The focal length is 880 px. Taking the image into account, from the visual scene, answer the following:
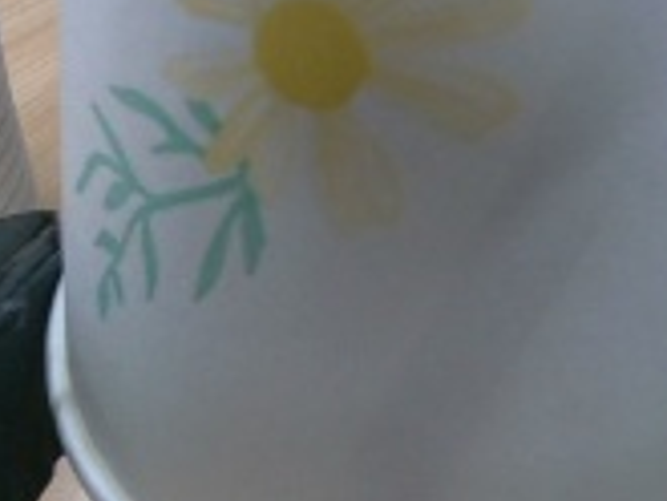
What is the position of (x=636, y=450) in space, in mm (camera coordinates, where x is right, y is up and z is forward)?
(24, -16, 69)

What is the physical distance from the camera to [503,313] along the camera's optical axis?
0.198 feet

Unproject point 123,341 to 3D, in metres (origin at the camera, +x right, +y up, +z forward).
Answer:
(-0.017, -0.007, 0.072)

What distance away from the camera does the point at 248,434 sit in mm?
69

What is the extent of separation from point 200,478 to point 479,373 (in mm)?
26

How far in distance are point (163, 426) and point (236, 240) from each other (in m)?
0.020

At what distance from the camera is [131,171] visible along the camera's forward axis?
2.56 inches

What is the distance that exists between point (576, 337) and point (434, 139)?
0.018 metres

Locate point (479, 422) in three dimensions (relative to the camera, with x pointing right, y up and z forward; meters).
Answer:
(0.011, -0.013, 0.065)

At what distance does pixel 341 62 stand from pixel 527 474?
0.035 m

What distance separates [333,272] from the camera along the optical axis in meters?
0.061

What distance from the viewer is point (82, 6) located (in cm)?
6.4

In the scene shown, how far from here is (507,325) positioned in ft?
0.200

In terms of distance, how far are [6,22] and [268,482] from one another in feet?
0.767

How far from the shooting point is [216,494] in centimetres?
7.3

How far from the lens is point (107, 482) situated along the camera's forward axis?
0.261ft

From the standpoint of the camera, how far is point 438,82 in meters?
0.054

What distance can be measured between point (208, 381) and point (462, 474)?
21 millimetres
